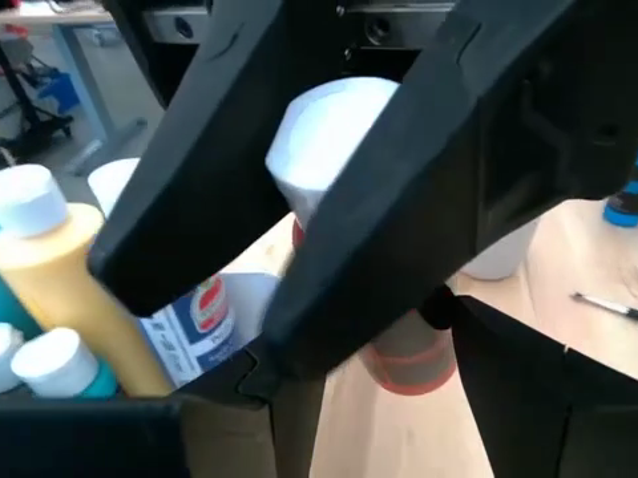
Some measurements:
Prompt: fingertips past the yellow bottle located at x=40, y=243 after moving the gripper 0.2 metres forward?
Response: yes

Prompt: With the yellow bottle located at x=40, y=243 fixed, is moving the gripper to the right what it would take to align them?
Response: no

